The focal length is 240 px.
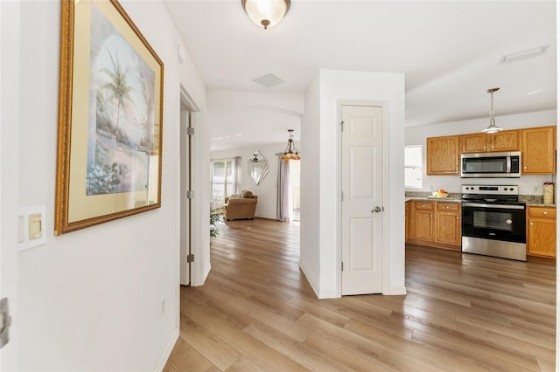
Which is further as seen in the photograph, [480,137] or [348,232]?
[480,137]

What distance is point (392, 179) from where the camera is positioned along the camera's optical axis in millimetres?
2639

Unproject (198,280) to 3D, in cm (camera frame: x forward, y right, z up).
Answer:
(281, -95, -110)

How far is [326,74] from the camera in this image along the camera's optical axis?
2584 millimetres

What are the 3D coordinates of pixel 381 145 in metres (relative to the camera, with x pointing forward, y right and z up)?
(2.64, 1.11, 0.44)

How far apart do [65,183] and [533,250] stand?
542 cm

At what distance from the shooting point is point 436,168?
4727 mm

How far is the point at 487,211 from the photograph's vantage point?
3.95 metres

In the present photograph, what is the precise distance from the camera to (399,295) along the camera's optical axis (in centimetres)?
262

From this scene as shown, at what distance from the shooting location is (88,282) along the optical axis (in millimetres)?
937

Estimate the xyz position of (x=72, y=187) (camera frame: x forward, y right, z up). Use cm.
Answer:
(82, -70, 0)

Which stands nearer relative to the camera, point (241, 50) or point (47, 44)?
point (47, 44)

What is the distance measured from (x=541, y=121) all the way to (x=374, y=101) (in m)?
3.49

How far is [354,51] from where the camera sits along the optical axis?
7.31 feet

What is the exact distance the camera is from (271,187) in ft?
26.6

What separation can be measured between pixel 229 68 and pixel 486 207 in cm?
442

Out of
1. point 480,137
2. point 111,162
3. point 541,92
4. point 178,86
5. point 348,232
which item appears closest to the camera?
point 111,162

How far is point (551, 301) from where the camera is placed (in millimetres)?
2475

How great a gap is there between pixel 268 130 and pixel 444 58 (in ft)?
13.2

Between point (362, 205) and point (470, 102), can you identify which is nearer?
point (362, 205)

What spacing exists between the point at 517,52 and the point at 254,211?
663 centimetres

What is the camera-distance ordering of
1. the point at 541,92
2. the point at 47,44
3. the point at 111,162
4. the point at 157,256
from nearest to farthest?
the point at 47,44
the point at 111,162
the point at 157,256
the point at 541,92

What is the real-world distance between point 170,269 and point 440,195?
490 centimetres
